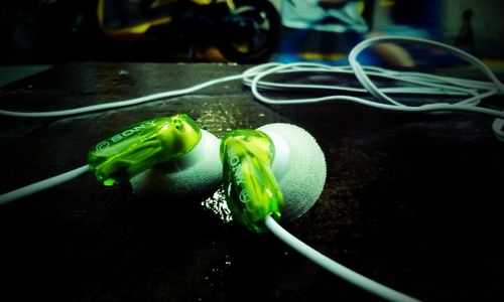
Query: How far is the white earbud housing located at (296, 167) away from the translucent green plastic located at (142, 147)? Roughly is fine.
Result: About 0.03m.
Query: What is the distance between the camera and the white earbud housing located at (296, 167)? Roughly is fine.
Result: About 0.07m.
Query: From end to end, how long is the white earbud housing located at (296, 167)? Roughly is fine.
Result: About 0.02m.
